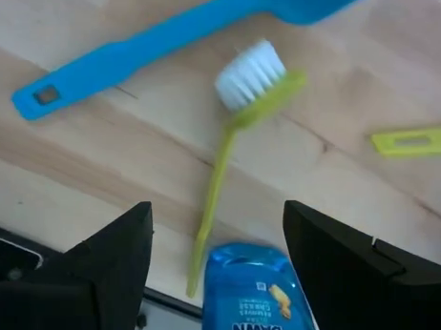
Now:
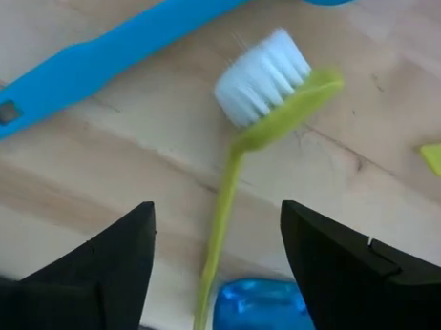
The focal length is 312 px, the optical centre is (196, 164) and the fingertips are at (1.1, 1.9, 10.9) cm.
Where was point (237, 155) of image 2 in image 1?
[230, 133]
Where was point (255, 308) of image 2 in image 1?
[240, 266]
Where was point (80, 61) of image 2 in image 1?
[112, 56]
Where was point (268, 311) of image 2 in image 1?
[252, 268]
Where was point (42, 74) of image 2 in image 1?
[81, 65]
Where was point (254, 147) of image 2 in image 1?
[243, 125]
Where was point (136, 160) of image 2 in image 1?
[147, 138]
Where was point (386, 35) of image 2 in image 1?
[342, 48]
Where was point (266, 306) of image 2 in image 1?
[250, 265]
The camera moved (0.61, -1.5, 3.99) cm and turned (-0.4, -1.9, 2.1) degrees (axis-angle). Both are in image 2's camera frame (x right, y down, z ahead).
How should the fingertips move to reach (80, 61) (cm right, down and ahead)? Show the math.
Same point in image 1: (112, 56)
Lens distortion: small
With the camera's turn undone = (112, 56) rotated by (0.4, 1.9, -2.1) degrees = (119, 57)
Parallax in x = 119 - 80 = 39 px
Pixels from centre = 119 - 196 = -77 px
Depth = (focal length * move right - pixels from centre * move ahead) / parallax = (312 * 0.61 - (-77) * 3.99) / 39 = (190.32 - (-307.23)) / 39 = 497.55 / 39 = 12.8 cm
Right of the camera = (x - centre x) * depth / focal length = (80 - 196) * 12.8 / 312 = -4.8 cm
Down from the camera = (y - centre y) * depth / focal length = (61 - 164) * 12.8 / 312 = -4.2 cm
From the fingertips = (right, down, depth) - fingertips = (-4.8, -4.2, 12.8) - (1.1, 1.9, 10.9) = (-5.9, -6.1, 1.9) cm
Would closing now pinch that exact spot? no
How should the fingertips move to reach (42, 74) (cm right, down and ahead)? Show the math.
Same point in image 1: (81, 65)
Lens distortion: small
With the camera's turn undone = (81, 65) rotated by (0.4, 1.9, -2.1) degrees = (89, 68)
Parallax in x = 89 - 42 = 47 px
Pixels from centre = 89 - 196 = -107 px
Depth = (focal length * move right - pixels from centre * move ahead) / parallax = (312 * 0.61 - (-107) * 3.99) / 47 = (190.32 - (-426.93)) / 47 = 617.25 / 47 = 13.1 cm
Right of the camera = (x - centre x) * depth / focal length = (42 - 196) * 13.1 / 312 = -6.5 cm
Down from the camera = (y - centre y) * depth / focal length = (74 - 164) * 13.1 / 312 = -3.8 cm
From the fingertips = (right, down, depth) - fingertips = (-6.5, -3.8, 13.1) - (1.1, 1.9, 10.9) = (-7.6, -5.7, 2.2) cm
Would closing now pinch that exact spot? no
